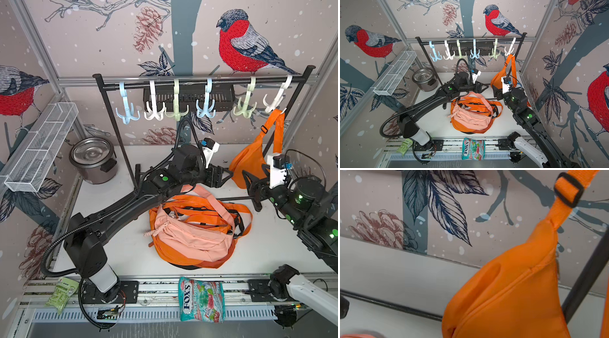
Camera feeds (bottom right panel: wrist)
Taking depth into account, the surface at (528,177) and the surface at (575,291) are 34cm apart.
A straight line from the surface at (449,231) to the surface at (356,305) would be 34cm long.
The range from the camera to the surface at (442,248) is 73cm.
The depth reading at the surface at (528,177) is 58cm.
